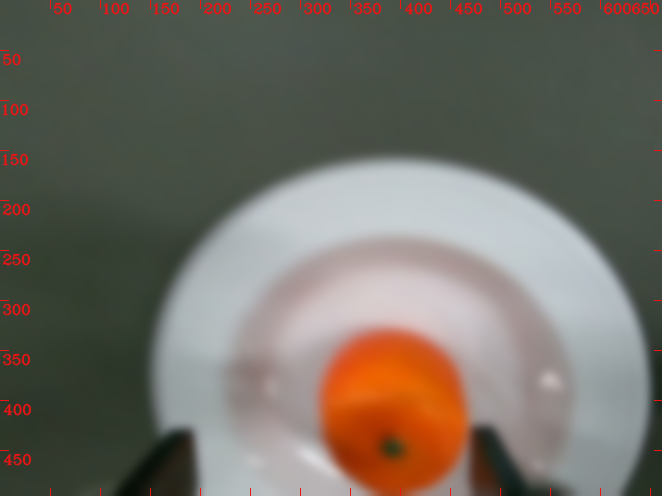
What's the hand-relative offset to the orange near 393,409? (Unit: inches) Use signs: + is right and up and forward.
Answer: [+0.8, +0.5, +0.6]
